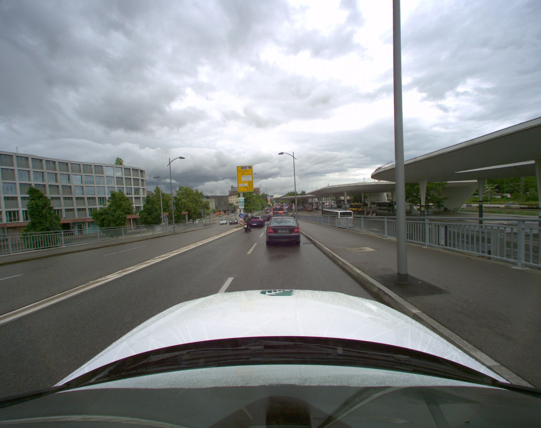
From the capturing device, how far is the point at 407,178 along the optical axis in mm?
20380

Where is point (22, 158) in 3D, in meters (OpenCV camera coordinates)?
(-68.94, -14.70, 55.37)

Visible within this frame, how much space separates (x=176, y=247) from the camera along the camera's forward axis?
1042 centimetres

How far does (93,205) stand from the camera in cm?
6883

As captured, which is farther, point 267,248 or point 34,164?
point 34,164

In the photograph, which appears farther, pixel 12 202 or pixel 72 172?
pixel 72 172

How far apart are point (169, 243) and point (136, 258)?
5.16 meters

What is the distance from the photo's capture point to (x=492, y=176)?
22.9 metres

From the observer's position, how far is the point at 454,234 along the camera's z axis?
550cm

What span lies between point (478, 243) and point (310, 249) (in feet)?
16.6

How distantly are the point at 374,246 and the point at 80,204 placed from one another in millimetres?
89185

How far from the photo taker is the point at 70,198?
64.1 meters

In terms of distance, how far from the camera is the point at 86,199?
67547mm

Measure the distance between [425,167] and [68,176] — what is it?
3613 inches

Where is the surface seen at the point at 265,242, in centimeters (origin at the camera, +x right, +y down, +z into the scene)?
(-45, 157, 1075)

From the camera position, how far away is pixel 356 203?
261 feet

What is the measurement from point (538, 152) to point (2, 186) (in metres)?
92.6

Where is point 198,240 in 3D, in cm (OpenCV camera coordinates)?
(-511, 181, 1359)

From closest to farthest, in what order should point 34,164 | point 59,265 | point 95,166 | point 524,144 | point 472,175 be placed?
point 59,265, point 524,144, point 472,175, point 34,164, point 95,166

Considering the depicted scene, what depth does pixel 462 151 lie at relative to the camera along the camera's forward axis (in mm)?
11164

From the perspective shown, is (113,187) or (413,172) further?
(113,187)

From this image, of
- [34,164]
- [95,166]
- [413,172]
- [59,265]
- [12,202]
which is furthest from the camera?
[95,166]

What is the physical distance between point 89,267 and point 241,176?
77.7ft
